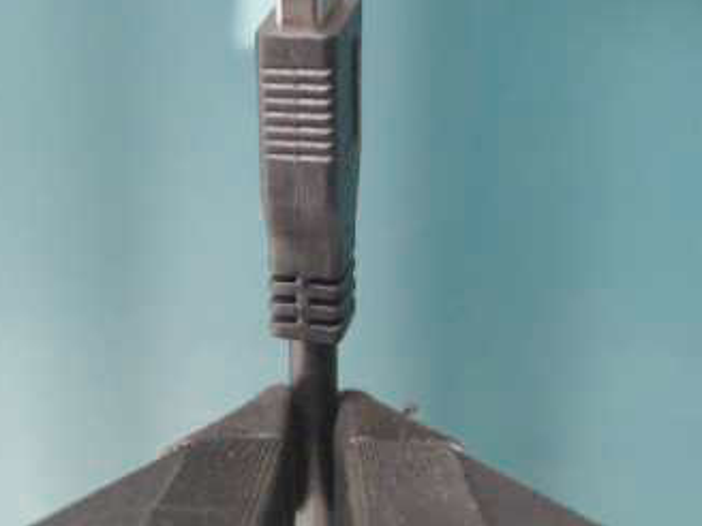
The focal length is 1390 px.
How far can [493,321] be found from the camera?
267 millimetres

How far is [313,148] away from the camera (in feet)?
0.487

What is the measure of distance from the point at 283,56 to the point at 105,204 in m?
0.120

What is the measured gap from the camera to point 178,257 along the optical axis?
26.3 cm

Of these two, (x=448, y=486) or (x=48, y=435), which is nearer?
(x=448, y=486)

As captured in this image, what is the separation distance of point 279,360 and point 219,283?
19 millimetres

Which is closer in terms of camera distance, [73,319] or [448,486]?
[448,486]

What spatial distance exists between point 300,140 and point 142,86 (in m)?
0.110

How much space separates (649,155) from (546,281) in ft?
0.098

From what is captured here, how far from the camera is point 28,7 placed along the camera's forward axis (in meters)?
0.247

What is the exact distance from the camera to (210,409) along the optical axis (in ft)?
0.895

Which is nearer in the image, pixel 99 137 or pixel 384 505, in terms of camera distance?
pixel 384 505

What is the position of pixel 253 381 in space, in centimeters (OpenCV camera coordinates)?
(-1.9, 2.3, 27.1)

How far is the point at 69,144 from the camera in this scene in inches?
10.07

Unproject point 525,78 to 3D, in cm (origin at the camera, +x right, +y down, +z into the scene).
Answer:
(3.1, -3.3, 25.1)

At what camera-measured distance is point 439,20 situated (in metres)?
0.247

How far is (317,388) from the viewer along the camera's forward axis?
15.6 centimetres

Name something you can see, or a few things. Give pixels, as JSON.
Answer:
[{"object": "USB cable", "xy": [311, 142]}]
